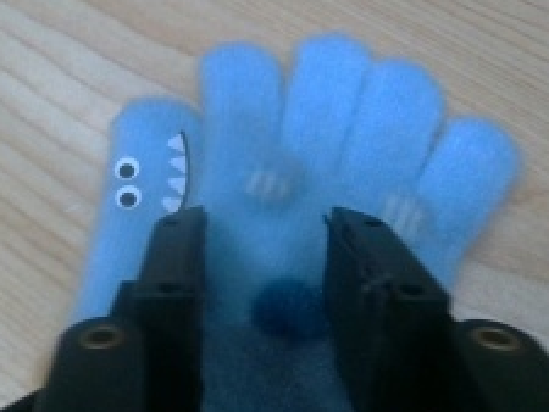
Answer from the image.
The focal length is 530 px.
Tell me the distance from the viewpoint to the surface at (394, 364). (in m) Approximately 0.073m.
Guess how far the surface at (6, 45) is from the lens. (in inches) 5.2in.
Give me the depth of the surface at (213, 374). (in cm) Close to 8.7cm.
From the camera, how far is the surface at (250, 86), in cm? Approximately 12.7cm.
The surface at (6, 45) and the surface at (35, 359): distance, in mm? About 83mm apart.
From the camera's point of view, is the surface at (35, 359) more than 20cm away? No.
